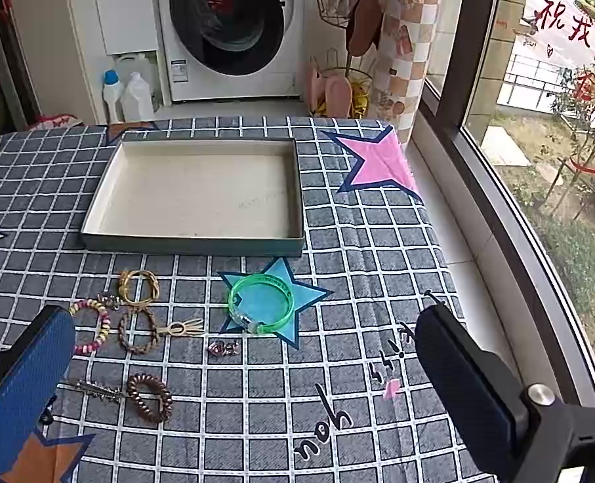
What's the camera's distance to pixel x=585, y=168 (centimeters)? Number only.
84.0
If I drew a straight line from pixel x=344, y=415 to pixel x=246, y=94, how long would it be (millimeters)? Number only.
1577
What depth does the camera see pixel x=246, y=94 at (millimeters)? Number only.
1702
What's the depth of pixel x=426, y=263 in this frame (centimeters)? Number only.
52.4
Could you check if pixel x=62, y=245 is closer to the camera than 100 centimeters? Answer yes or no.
yes
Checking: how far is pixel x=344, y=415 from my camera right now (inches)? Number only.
15.4
